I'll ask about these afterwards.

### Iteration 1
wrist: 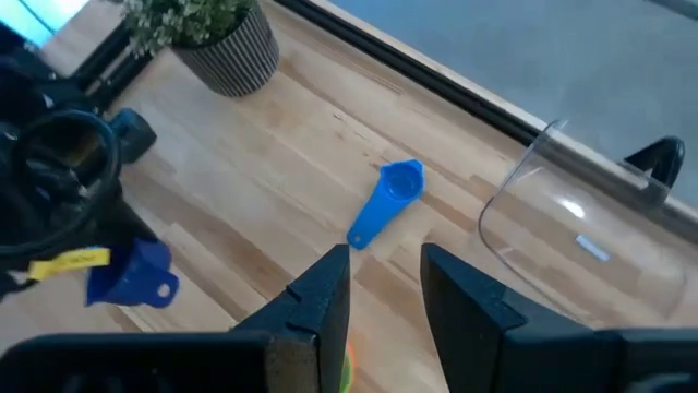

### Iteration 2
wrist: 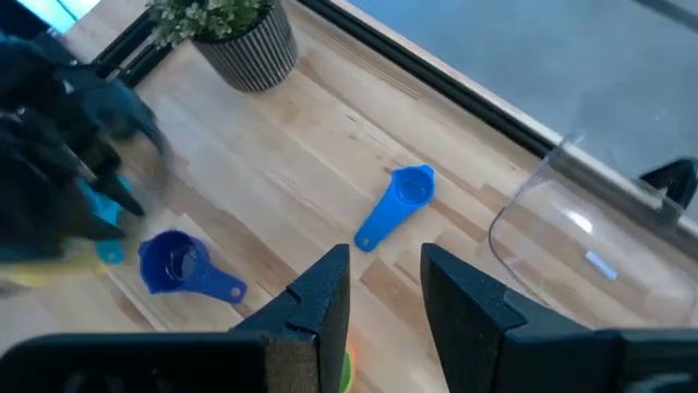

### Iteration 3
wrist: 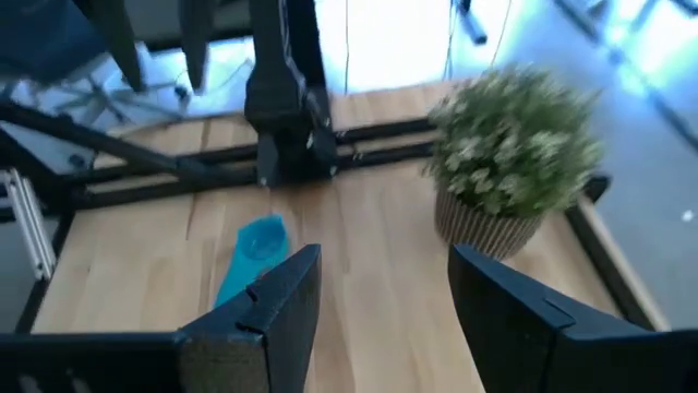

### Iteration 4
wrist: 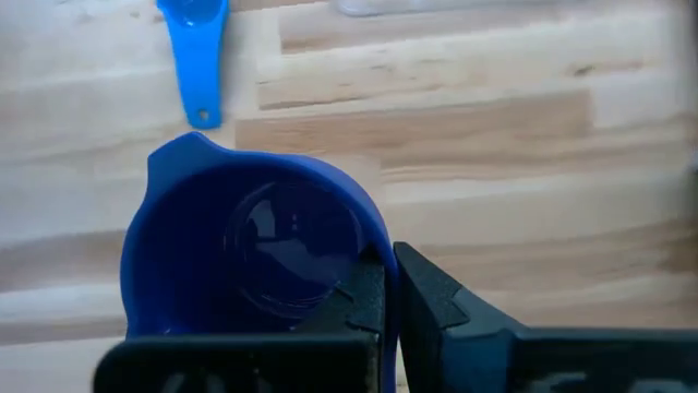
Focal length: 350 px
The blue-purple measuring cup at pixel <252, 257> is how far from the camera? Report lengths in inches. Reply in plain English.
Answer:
The blue-purple measuring cup at pixel <252, 257> sits 5.4 inches from the camera.
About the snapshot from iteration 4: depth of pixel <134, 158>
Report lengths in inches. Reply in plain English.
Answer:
Measured from the camera, pixel <134, 158> is 11.9 inches away.
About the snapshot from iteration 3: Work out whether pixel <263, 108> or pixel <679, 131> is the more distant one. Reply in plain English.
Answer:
Of pixel <263, 108> and pixel <679, 131>, the more distant from the viewpoint is pixel <679, 131>.
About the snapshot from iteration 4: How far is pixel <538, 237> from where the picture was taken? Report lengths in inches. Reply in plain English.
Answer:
Pixel <538, 237> has a depth from the camera of 10.8 inches.
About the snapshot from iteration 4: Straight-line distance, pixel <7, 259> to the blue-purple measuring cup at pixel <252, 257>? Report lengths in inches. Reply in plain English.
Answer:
The straight-line distance between pixel <7, 259> and the blue-purple measuring cup at pixel <252, 257> is 12.2 inches.
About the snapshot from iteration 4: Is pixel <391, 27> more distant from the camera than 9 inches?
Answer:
Yes
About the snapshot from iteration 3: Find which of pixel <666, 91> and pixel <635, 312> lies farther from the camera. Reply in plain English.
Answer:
Between pixel <666, 91> and pixel <635, 312>, the one lying at greater depth is pixel <666, 91>.
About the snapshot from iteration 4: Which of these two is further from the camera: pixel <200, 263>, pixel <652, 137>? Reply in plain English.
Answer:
Checking pixel <200, 263> against pixel <652, 137>, the farther from the camera turns out to be pixel <652, 137>.
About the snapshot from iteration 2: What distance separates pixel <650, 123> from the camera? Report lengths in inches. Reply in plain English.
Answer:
The camera is separated from pixel <650, 123> by 52.0 inches.
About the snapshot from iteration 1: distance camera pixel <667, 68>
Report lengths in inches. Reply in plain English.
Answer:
The distance between the lens and pixel <667, 68> is 53.5 inches.
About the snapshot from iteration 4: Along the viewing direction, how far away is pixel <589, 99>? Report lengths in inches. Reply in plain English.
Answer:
Along the camera's viewing axis, pixel <589, 99> is 11.0 inches out.
